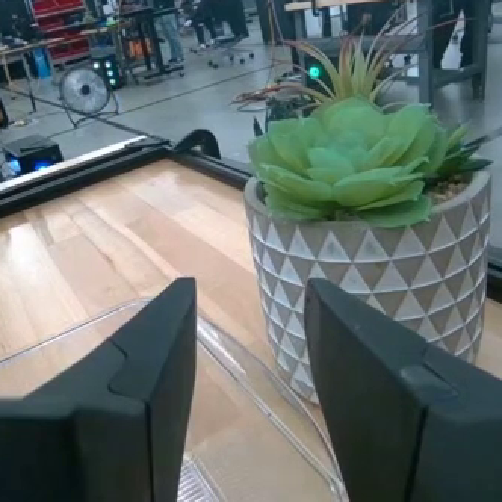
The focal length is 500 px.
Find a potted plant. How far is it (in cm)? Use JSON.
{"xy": [366, 191], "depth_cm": 21.1}
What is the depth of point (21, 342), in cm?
41.7
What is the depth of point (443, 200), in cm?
21.8
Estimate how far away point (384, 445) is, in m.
0.07
